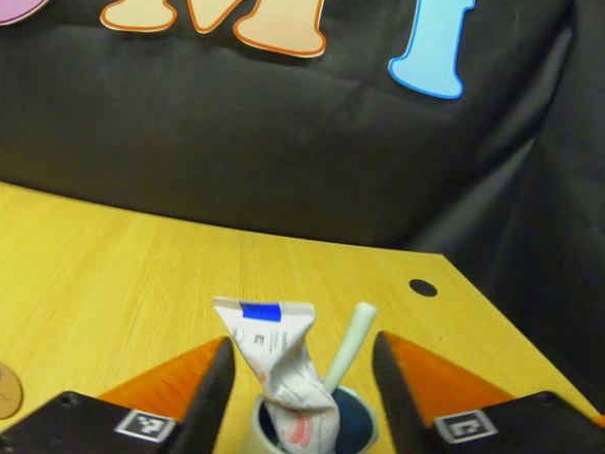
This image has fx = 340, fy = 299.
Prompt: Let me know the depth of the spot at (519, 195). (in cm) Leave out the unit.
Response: 67.9

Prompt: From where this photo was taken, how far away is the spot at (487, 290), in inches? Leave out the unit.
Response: 29.9

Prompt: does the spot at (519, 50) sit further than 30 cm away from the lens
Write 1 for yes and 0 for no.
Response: 1

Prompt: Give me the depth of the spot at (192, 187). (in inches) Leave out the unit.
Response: 20.9

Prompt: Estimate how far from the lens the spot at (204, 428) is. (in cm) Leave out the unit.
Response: 8.6

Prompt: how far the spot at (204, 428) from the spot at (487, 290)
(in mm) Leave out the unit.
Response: 858

